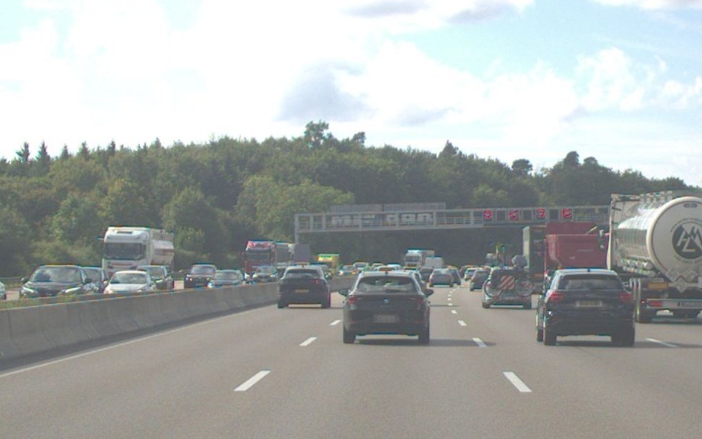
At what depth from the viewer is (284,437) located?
2189 centimetres

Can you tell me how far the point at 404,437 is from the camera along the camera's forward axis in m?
21.9

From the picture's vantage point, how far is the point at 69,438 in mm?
21592

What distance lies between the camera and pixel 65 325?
146 ft

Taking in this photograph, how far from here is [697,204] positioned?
218 ft

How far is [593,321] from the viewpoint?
47.3 metres

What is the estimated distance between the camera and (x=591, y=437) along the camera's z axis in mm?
21952
